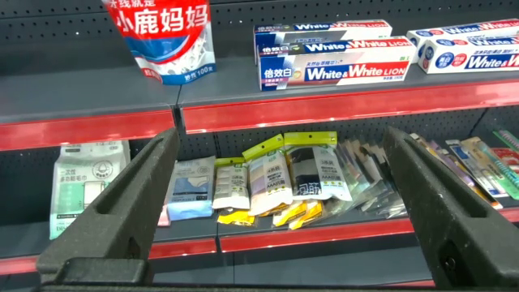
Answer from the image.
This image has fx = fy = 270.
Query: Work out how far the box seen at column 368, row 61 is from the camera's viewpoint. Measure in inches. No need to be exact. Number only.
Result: 15
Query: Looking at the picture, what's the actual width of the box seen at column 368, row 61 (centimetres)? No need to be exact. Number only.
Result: 6
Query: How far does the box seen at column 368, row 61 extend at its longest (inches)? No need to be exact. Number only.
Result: 9
